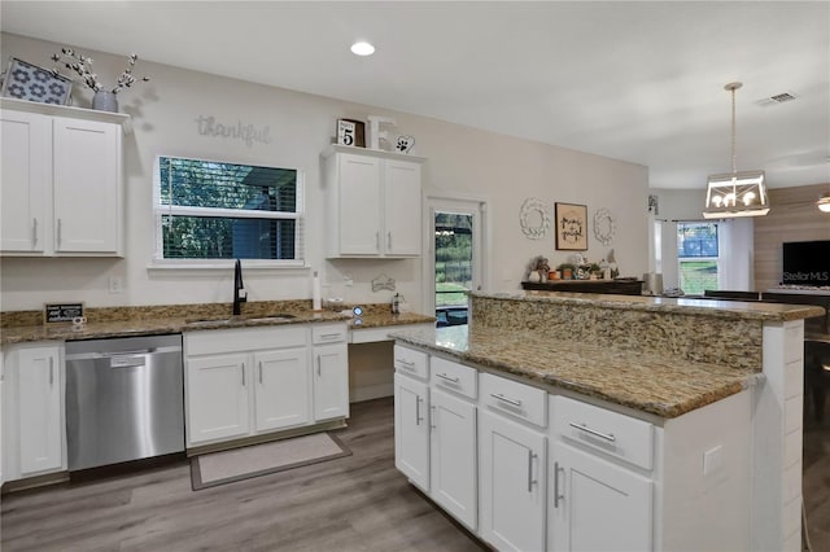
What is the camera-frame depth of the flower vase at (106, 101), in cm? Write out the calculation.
Edges: (91, 101), (118, 101)
Real span across the line of sight ≈ 17.9 cm
Span in pixels = 118 − 91 = 27 px
Focal length ≈ 440 px
Depth = focal length × real span ÷ span in pixels = 440 × 17.9 ÷ 27 = 291.7 cm
